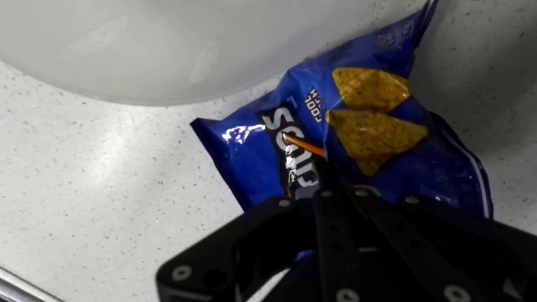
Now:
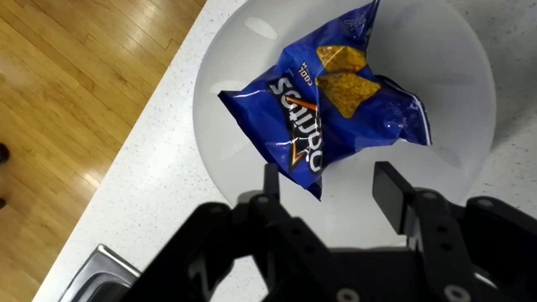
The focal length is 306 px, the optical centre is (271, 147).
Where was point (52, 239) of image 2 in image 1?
out of view
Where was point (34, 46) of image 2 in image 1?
out of view
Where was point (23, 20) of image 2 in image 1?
out of view
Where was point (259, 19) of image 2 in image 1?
out of view
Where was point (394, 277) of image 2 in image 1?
on the gripper
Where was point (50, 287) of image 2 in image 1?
out of view
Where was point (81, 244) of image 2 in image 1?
out of view
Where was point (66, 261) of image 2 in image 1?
out of view
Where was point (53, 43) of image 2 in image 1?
out of view
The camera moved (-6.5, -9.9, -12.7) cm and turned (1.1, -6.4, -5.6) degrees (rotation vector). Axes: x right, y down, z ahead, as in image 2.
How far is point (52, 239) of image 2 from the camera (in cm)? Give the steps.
Same point in image 1: out of view, so can't triangulate
Estimated depth ≈ 182.3 cm
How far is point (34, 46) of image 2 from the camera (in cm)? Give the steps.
Same point in image 1: out of view, so can't triangulate
Estimated depth ≈ 137.4 cm
